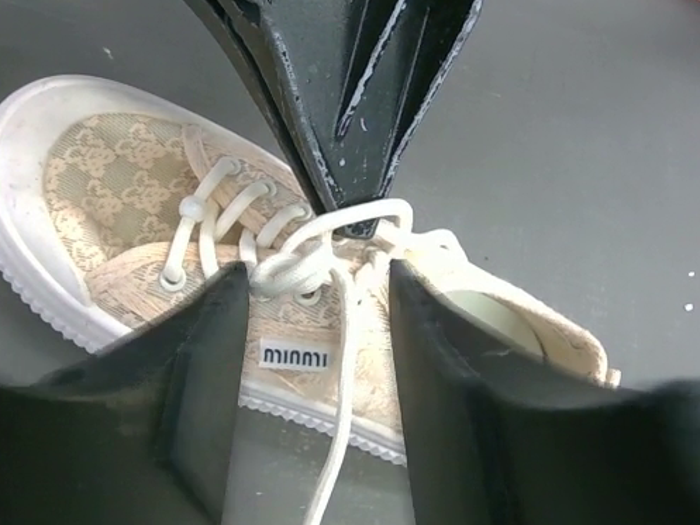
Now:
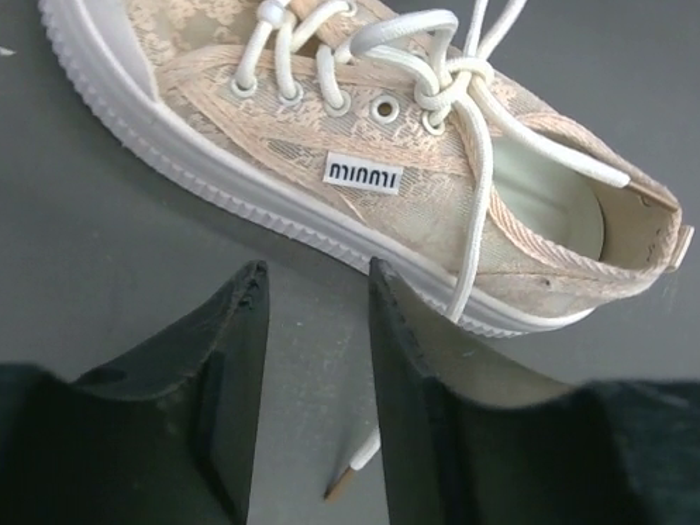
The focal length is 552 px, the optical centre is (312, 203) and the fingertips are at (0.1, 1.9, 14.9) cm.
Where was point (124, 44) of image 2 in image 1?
[53, 255]
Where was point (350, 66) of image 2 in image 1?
[272, 251]
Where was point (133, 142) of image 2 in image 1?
[72, 336]
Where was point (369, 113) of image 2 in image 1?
[293, 297]
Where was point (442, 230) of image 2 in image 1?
[381, 398]
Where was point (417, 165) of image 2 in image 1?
[345, 343]
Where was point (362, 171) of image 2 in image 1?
[294, 353]
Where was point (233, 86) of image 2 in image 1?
[162, 281]
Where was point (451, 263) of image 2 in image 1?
[396, 425]
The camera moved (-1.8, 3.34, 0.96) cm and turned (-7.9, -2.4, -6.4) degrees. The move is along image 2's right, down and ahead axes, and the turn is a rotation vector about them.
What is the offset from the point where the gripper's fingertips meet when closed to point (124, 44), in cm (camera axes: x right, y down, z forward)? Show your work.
Match in image 1: (53, 255)
Lens distortion: small
With the camera's turn undone = (53, 255) rotated by (7.9, 2.4, 6.4) degrees = (81, 151)
Shift in y = 151 - 44 = 107 px
Pixels from centre = 151 - 203 = -52 px
Depth = (focal length · move down - pixels from centre · move ahead) / shift = (552 · 3.34 - (-52) · 0.96) / 107 = (1843.68 - (-49.92)) / 107 = 1893.6 / 107 = 17.7 cm
Right of the camera = (x - centre x) · depth / focal length = (124 - 312) · 17.7 / 552 = -6.0 cm
Down from the camera = (y - centre y) · depth / focal length = (44 - 203) · 17.7 / 552 = -5.1 cm
From the fingertips = (right, down, depth) - fingertips = (-6.0, -5.1, 17.7) - (0.1, 1.9, 14.9) = (-6.1, -7.0, 2.8) cm
Between the fingers? no
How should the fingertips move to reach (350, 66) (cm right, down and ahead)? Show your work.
Match in image 1: (272, 251)
Lens distortion: small
With the camera's turn undone = (272, 251) rotated by (7.9, 2.4, 6.4) degrees = (294, 171)
Shift in y = 171 - 66 = 105 px
Pixels from centre = 171 - 203 = -32 px
Depth = (focal length · move down - pixels from centre · move ahead) / shift = (552 · 3.34 - (-32) · 0.96) / 105 = (1843.68 - (-30.72)) / 105 = 1874.4 / 105 = 17.9 cm
Right of the camera = (x - centre x) · depth / focal length = (350 - 312) · 17.9 / 552 = 1.2 cm
Down from the camera = (y - centre y) · depth / focal length = (66 - 203) · 17.9 / 552 = -4.4 cm
From the fingertips = (right, down, depth) - fingertips = (1.2, -4.4, 17.9) - (0.1, 1.9, 14.9) = (1.1, -6.3, 3.0) cm
Between the fingers? no
